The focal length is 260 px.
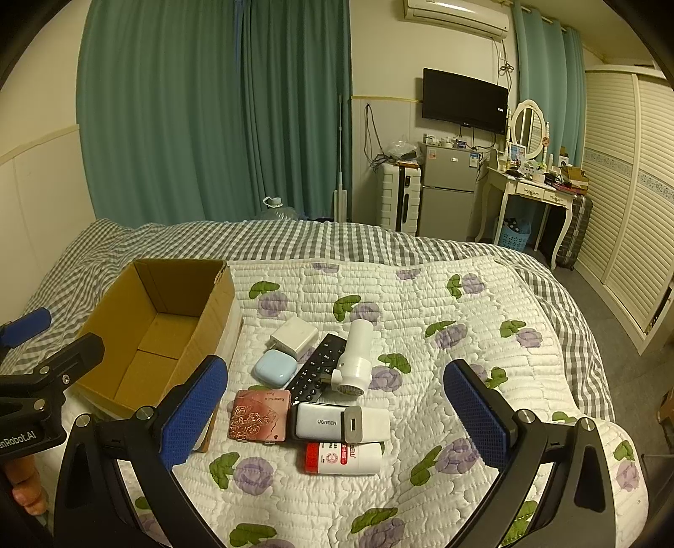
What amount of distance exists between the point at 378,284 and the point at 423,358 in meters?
0.144

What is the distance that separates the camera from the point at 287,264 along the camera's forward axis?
0.436 metres

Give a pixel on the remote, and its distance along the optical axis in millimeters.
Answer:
[317,367], 320 millimeters

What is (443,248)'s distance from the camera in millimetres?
533

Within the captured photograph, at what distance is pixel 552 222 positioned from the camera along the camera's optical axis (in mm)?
1679

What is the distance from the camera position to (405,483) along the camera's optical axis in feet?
0.620

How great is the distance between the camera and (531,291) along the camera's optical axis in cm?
35.0

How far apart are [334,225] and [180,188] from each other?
122.3 centimetres

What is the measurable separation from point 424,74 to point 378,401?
2154 millimetres

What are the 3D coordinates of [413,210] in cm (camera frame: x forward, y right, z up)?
(173.9, 54.2, 51.2)

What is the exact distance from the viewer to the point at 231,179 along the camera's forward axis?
72.72 inches

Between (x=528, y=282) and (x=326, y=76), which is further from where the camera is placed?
(x=326, y=76)

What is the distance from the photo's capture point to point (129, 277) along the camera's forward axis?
31.0 cm

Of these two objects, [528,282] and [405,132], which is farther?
[405,132]

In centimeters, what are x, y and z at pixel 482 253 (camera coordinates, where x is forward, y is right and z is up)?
(52.3, 32.9, 6.7)

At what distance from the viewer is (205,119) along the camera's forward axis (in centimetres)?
133.9

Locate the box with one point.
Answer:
(114,333)

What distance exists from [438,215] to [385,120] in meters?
0.878

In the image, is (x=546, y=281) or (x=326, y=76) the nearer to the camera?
(x=546, y=281)
